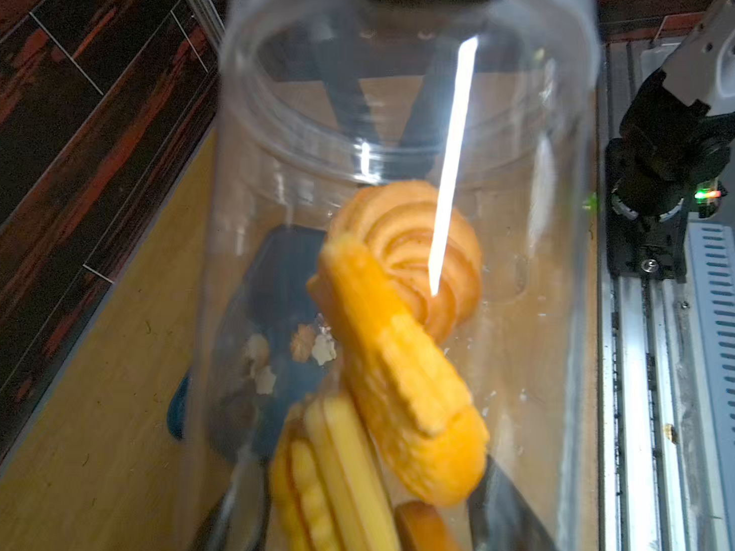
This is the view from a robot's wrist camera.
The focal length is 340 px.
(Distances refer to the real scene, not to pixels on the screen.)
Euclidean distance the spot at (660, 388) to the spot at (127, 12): 87.5 cm.
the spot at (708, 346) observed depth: 33.4 cm.
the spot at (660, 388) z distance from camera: 33.2 cm.
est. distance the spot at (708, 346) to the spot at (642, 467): 13.4 cm.
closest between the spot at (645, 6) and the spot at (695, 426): The spot at (695, 426).
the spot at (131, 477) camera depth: 40.1 cm.
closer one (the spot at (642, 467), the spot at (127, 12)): The spot at (642, 467).
